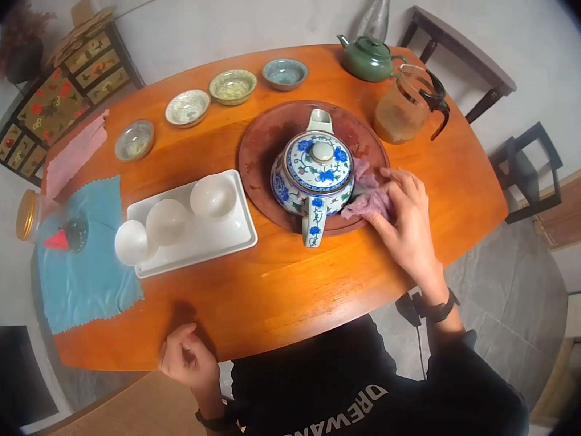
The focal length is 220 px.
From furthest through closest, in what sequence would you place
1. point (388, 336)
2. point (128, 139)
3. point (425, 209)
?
point (388, 336), point (128, 139), point (425, 209)

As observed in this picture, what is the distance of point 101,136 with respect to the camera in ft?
1.095

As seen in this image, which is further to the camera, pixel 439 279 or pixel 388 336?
pixel 388 336

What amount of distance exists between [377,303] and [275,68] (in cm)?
47.5

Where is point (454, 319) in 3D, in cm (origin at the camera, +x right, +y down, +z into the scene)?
(25.7, 16.0, 25.1)

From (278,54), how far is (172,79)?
0.276m

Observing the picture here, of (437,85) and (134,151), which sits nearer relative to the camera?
(437,85)

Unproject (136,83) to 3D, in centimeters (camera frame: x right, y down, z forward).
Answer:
(-76.9, -66.5, 76.5)

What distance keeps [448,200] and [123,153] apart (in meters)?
0.621

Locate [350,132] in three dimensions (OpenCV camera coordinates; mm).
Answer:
(107, -151, 366)

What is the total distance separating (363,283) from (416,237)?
10.8 cm

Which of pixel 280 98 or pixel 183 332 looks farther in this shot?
pixel 280 98

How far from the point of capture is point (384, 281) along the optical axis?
1.060ft

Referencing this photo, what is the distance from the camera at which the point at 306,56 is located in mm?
427

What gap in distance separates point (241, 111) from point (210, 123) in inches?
2.48

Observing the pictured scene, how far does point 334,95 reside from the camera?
1.317ft

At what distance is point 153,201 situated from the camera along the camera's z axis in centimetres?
28.8

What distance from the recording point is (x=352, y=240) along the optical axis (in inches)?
13.06

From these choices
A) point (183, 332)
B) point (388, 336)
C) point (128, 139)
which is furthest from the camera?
point (388, 336)

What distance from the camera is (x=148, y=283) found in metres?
0.292

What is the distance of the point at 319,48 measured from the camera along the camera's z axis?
1.447 feet

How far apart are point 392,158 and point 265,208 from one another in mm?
255

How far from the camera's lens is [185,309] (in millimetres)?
288
